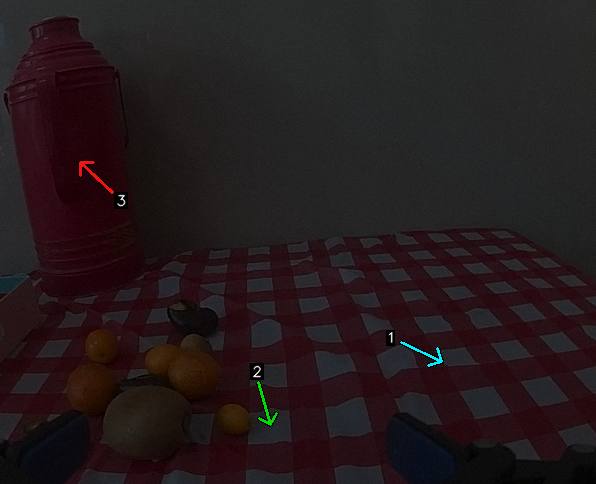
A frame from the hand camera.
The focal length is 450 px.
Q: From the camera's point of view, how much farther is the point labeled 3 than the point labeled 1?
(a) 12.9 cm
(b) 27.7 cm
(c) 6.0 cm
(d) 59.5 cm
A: a
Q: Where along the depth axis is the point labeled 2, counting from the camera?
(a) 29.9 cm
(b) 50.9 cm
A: a
